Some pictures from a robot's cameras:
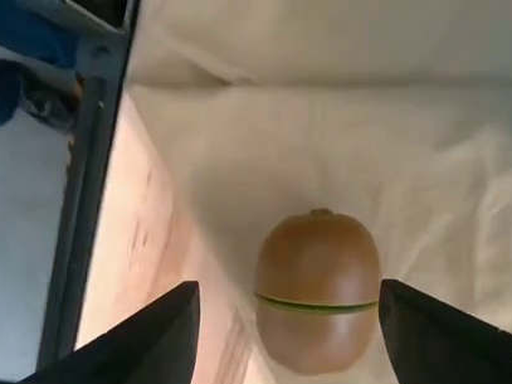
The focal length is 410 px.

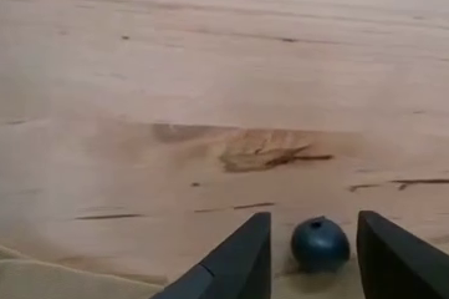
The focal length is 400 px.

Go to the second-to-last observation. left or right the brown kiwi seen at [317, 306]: Right
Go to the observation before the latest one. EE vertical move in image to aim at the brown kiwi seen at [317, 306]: Down
